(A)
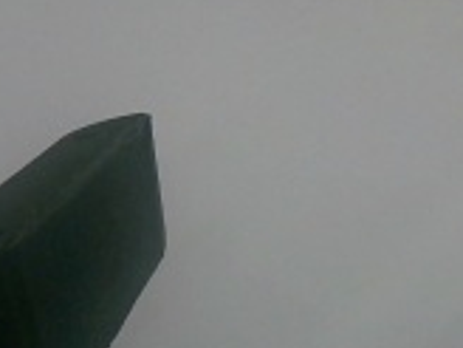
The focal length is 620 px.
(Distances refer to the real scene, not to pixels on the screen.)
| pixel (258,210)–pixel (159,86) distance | 3.1 inches |
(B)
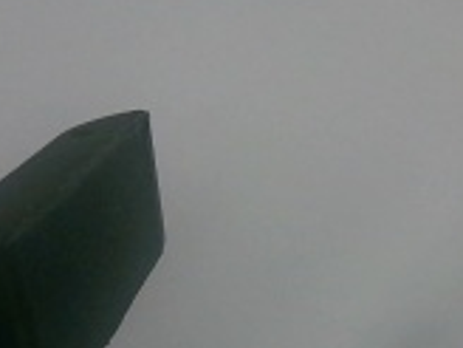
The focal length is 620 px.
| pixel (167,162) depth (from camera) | 8.2 inches |
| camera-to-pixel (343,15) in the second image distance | 10.5 inches |
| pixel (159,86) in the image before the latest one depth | 10.5 inches |
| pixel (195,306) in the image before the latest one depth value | 7.6 inches |
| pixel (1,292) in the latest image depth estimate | 2.8 inches |
